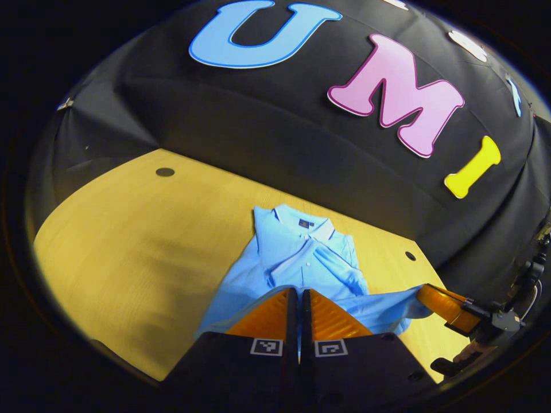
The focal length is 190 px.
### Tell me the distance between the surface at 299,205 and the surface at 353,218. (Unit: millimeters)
roughly 201 mm

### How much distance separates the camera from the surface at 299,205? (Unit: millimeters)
roughly 530 mm

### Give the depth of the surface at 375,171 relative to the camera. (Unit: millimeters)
roughly 439 mm

